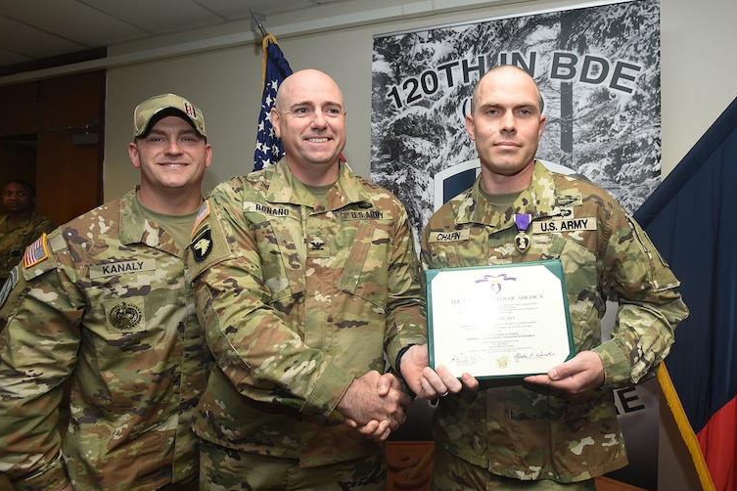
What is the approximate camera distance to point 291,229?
4.86 ft

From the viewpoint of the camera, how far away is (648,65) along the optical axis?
231cm

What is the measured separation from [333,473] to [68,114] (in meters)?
4.20

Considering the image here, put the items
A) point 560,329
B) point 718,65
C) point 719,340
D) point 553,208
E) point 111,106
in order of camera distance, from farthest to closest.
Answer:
point 111,106, point 718,65, point 719,340, point 553,208, point 560,329

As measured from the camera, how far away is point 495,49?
104 inches

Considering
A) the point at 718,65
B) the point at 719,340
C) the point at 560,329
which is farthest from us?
the point at 718,65

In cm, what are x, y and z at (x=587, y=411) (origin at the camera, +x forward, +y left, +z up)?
(133, -59, -45)

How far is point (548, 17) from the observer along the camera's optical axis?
2.52m

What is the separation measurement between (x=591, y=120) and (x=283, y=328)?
1890 millimetres

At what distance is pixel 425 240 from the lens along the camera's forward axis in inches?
63.6

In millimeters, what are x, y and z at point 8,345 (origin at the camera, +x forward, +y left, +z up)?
(1496, 1066, -297)

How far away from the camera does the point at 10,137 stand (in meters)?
4.82

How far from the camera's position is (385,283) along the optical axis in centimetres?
153

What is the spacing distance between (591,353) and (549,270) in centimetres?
23

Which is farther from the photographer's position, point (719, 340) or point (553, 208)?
point (719, 340)

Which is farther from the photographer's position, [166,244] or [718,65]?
[718,65]

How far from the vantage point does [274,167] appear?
161 centimetres

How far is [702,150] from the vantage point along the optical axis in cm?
177

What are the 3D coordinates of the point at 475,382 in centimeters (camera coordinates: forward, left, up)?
(118, -25, -33)

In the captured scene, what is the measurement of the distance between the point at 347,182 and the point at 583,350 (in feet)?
2.80

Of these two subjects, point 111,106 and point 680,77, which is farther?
point 111,106

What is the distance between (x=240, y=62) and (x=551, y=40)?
6.89ft

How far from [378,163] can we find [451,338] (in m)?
1.75
